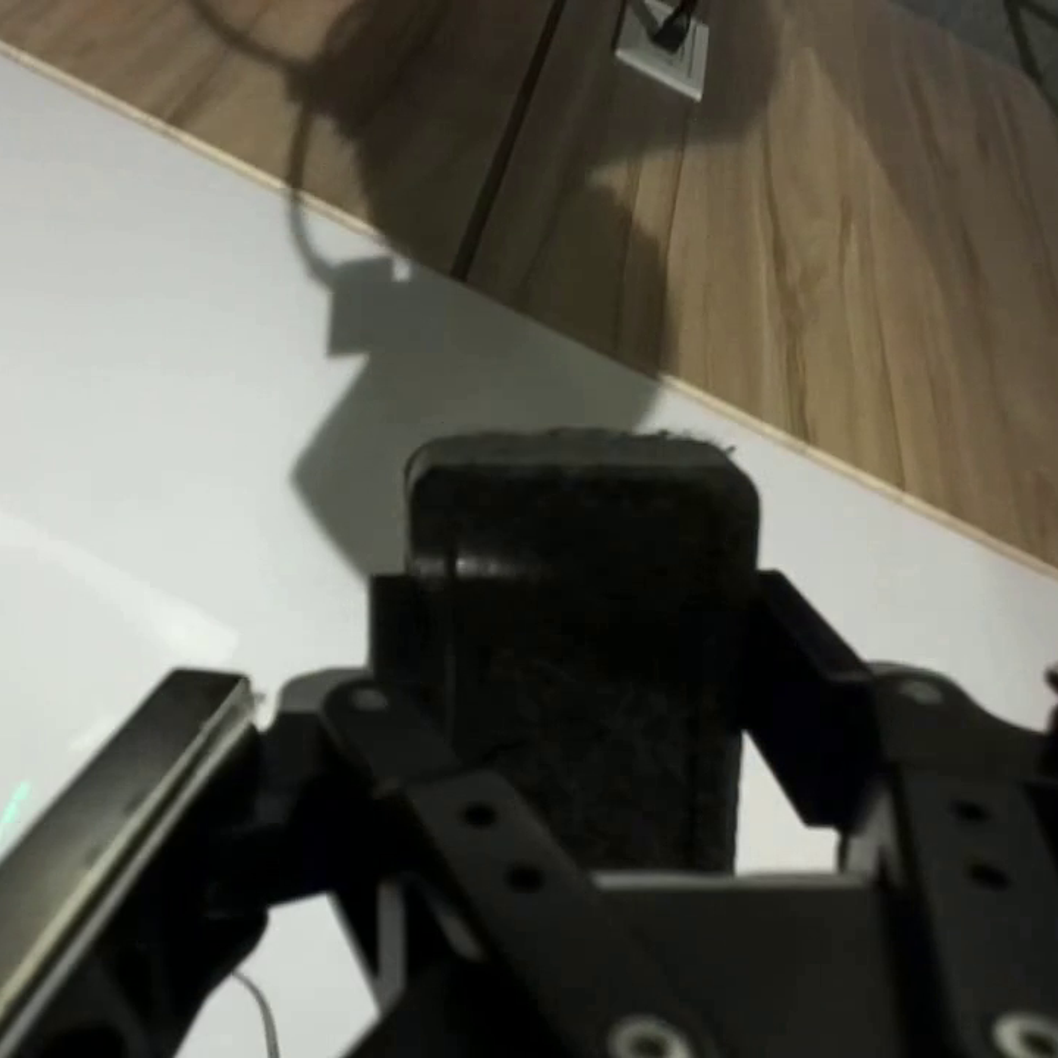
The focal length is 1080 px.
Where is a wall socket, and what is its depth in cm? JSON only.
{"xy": [678, 77], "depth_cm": 90.2}
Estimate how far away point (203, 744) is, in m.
0.11
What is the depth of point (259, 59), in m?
0.68
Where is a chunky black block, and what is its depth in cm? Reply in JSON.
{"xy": [594, 645], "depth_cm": 15.6}
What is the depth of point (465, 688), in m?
0.16
